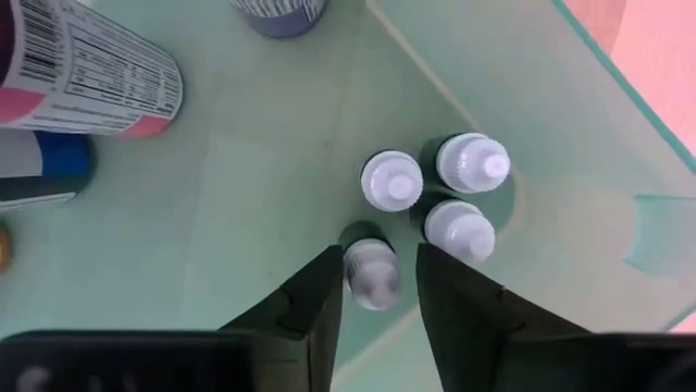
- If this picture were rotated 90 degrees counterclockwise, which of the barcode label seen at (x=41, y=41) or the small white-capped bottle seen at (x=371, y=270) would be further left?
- The barcode label.
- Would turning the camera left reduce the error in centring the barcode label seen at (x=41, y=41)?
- Yes.
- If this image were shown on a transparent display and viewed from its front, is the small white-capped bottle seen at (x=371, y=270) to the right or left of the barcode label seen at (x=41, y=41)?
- Right.
